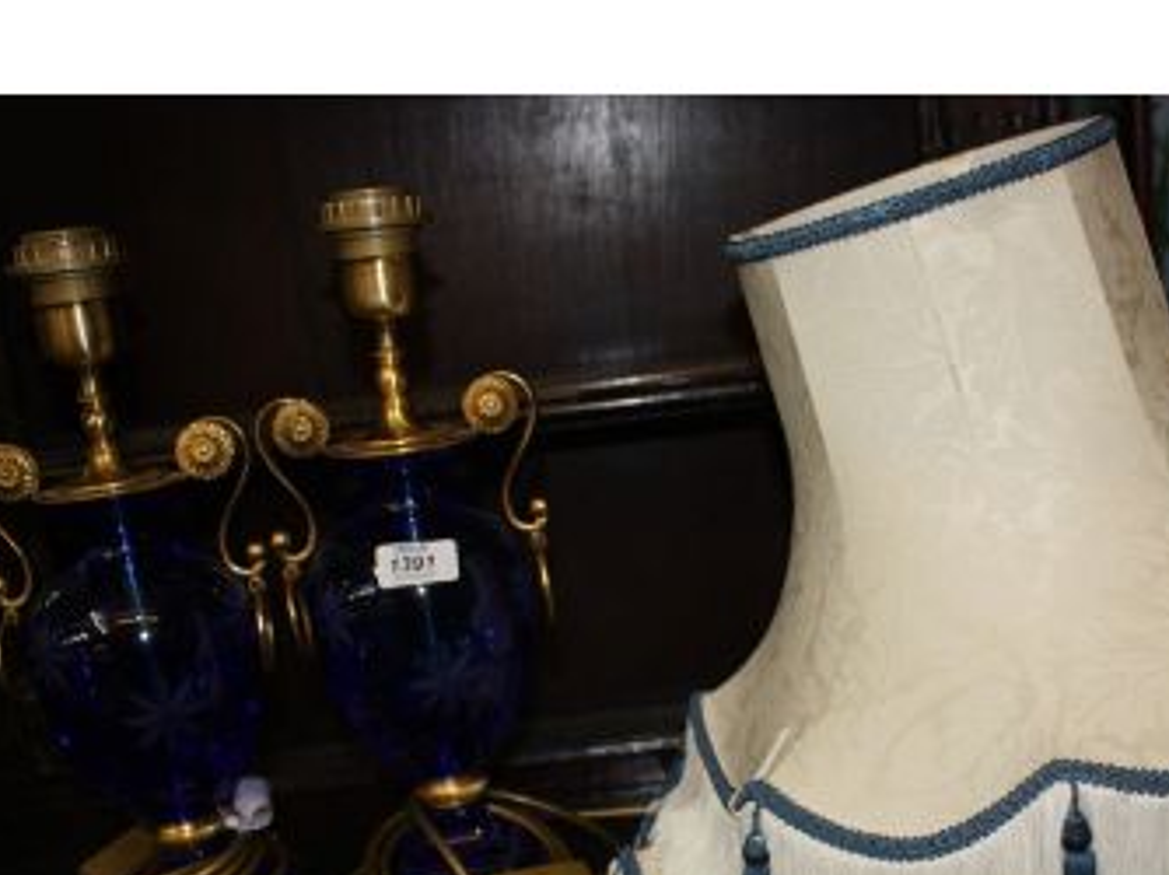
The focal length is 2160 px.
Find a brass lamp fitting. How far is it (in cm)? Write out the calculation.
Pixel: (78, 327)
Edges: (57, 229), (110, 488)
Size in pixels = √((110 - 57)² + (488 - 229)²) = 264 px
Real size ≈ 13.8 cm
Depth = focal length × real size / size in pixels = 2160 × 13.8 / 264 = 112.9 cm
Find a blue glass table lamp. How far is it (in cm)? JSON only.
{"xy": [425, 628], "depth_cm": 118.1}
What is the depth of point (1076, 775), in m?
0.926
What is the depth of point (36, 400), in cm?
136.8
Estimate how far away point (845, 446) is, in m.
0.994
